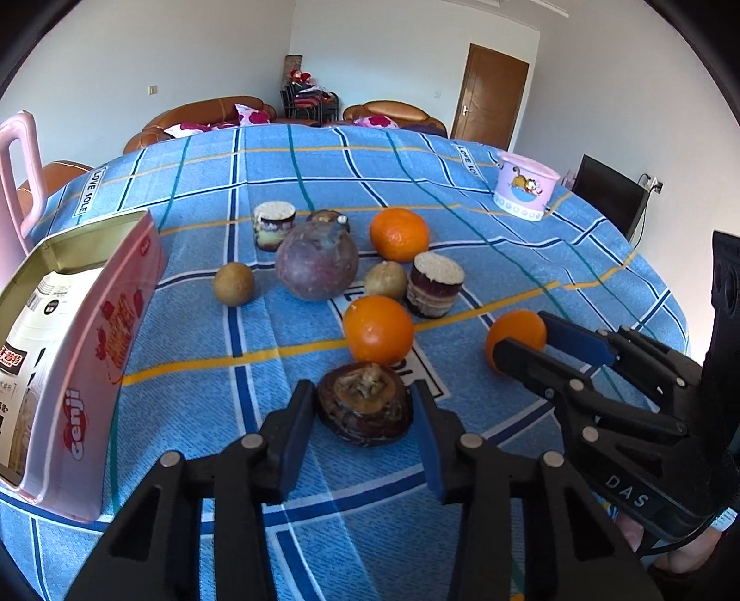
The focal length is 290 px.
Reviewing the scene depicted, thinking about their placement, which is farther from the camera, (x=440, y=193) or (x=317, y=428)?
(x=440, y=193)

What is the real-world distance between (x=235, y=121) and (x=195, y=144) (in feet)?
8.913

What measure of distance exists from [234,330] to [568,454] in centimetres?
16.7

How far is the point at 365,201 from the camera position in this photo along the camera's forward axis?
11.25 inches

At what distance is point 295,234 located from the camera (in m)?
0.150

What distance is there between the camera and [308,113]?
9.771 ft

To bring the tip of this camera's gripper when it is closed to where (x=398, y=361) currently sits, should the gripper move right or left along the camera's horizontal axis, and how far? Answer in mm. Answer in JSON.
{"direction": "right", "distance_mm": 20}

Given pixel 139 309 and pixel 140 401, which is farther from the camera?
pixel 139 309

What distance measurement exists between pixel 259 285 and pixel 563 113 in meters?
3.862

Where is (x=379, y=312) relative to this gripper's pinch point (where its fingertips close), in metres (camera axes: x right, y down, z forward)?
(0.008, -0.036, 0.000)

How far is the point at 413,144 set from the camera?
390 mm

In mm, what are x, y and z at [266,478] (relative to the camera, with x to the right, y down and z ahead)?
(-26, 45, 66)

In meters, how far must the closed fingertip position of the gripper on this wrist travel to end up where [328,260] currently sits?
0.068

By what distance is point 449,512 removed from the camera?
92 mm

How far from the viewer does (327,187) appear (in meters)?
0.298

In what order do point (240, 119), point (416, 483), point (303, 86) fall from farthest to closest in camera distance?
1. point (303, 86)
2. point (240, 119)
3. point (416, 483)

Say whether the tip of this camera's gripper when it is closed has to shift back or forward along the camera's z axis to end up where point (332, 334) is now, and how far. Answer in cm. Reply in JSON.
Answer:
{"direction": "forward", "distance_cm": 2.3}

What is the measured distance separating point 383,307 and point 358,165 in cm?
29.5

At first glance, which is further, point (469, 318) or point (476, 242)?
point (476, 242)

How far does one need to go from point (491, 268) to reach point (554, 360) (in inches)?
5.28

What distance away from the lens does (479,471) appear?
0.063 meters

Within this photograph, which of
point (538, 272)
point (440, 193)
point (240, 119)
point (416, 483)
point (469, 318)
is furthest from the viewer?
point (240, 119)

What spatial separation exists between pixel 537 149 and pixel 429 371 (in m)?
4.054

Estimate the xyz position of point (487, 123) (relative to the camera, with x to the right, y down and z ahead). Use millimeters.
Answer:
(1818, -2793, 3088)

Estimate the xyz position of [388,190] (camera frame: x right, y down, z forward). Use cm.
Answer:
(3.2, -15.2, 31.7)

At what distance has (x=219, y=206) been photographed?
0.817ft

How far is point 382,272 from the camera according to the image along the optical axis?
16.7 centimetres
